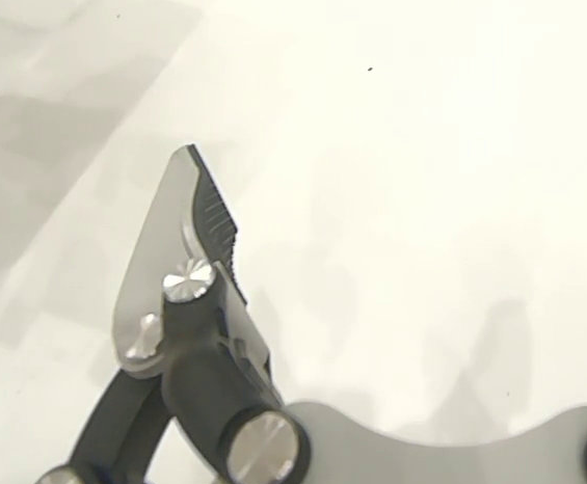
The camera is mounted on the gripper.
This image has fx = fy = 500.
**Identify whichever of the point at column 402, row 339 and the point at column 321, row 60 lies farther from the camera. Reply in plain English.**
The point at column 321, row 60 is the farther one.

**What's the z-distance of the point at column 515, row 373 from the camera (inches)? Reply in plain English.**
About 9 inches.

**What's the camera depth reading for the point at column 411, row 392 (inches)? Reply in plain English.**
9 inches or so.

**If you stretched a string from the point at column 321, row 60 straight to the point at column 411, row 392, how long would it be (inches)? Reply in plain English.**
I'd say 8 inches.

